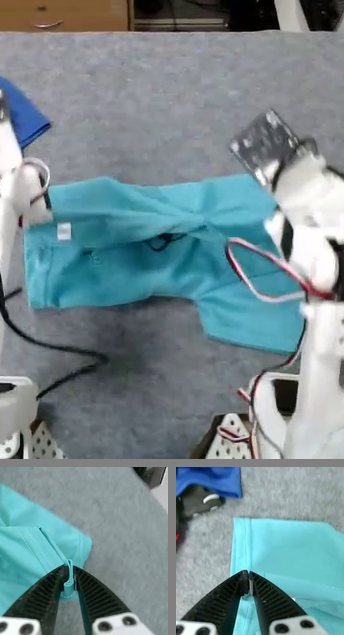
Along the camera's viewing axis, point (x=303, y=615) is 0.08 m out.
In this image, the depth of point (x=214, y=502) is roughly 0.17 m.
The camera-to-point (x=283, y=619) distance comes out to 0.08 m.
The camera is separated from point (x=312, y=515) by 0.19 m.
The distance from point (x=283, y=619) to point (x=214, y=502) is 0.14 m.
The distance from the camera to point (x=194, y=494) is 0.17 m.
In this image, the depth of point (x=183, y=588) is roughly 0.19 m.
